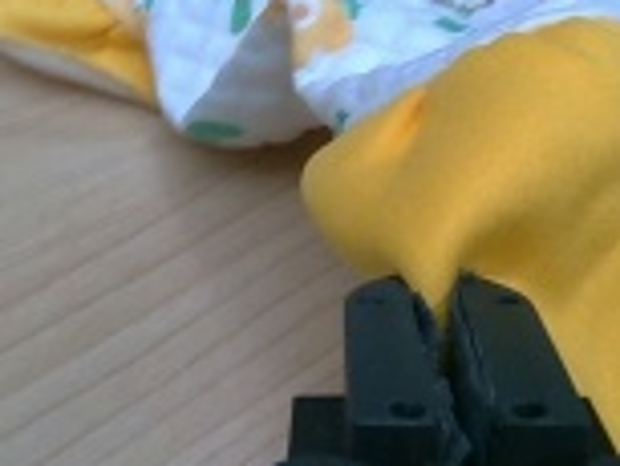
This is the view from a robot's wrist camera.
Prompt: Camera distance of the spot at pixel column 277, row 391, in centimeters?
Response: 19.7 centimeters from the camera.

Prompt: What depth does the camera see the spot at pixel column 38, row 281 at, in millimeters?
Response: Maybe 213 millimeters.

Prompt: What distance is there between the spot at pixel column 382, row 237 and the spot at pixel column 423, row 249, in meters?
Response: They're about 0.013 meters apart.

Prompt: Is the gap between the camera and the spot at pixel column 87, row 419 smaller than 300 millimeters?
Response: Yes.

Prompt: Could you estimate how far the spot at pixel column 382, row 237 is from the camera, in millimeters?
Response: It's about 134 millimeters away.

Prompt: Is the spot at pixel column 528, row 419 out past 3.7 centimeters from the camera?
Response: Yes.

